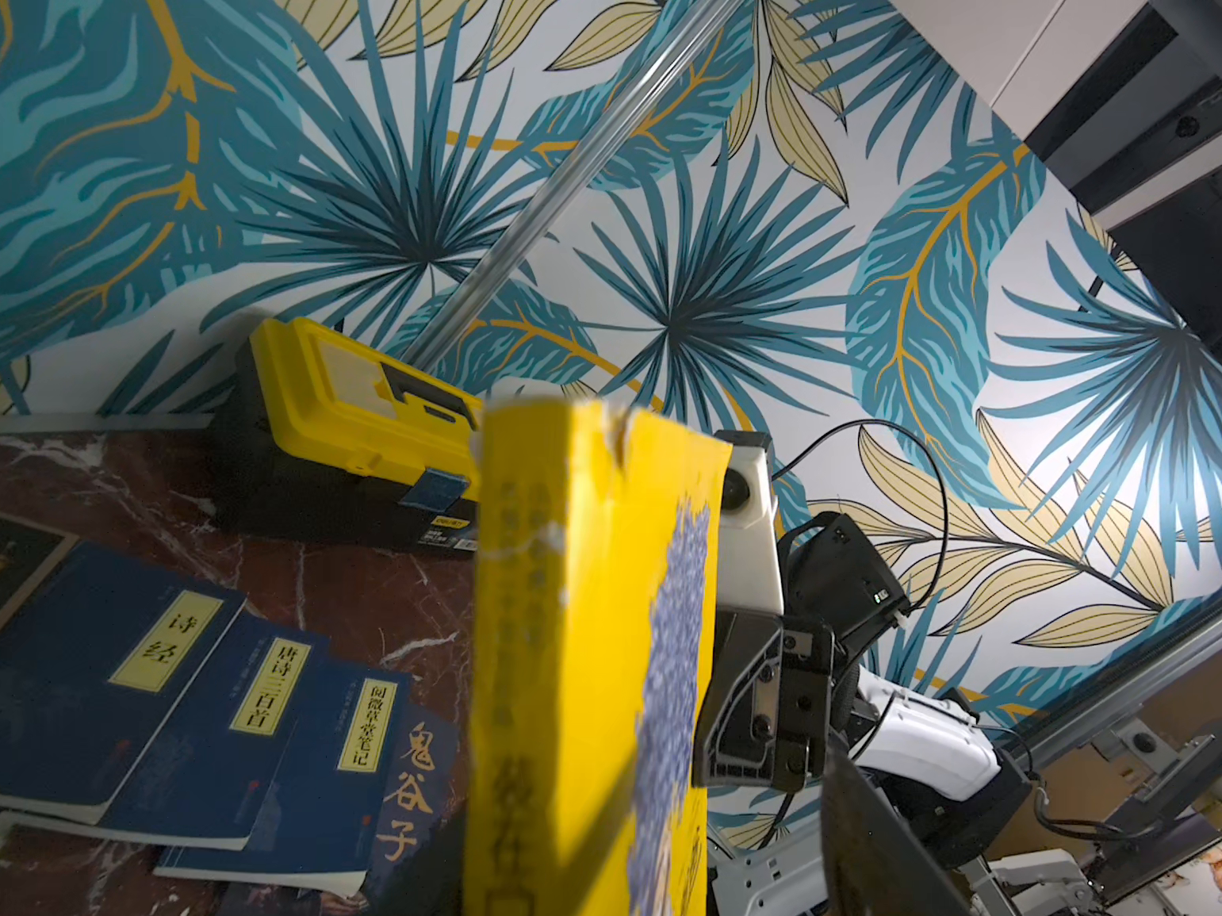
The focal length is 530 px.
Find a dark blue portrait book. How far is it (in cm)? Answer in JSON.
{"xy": [315, 827], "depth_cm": 41.3}
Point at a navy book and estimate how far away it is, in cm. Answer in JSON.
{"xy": [82, 738], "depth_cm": 35.3}
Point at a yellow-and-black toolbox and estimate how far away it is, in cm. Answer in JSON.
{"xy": [341, 434], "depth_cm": 52.8}
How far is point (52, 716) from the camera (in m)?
0.352
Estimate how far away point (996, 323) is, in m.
0.707
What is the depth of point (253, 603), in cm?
52.4
